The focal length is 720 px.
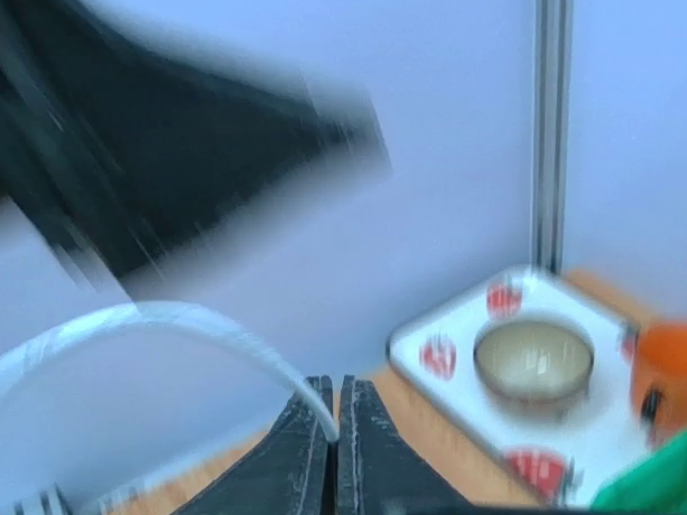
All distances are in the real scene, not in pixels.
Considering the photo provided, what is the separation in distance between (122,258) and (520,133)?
32.36 inches

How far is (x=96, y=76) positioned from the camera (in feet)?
0.59

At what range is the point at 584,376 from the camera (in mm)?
764

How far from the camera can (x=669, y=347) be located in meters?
0.78

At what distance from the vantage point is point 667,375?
78.4 cm

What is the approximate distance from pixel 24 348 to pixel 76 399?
9.6cm

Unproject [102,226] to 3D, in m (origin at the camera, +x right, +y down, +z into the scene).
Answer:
(-0.062, -0.008, 0.186)

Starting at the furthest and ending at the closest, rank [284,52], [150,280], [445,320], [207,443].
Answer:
[445,320], [207,443], [284,52], [150,280]

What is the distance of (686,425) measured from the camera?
2.455 feet

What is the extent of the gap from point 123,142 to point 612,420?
2.386 ft

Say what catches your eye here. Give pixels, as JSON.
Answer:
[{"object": "white cable", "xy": [113, 325]}]

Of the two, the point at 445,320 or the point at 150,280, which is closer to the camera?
the point at 150,280

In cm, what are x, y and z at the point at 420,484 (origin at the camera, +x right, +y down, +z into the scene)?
(0.9, 2.8, 8.6)

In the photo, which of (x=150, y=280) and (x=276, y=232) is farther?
(x=276, y=232)

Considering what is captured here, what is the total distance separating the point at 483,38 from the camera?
85.3 cm

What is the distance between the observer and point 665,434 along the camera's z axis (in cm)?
76.0

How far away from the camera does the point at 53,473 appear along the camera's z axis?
810 mm

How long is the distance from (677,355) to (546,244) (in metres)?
0.29
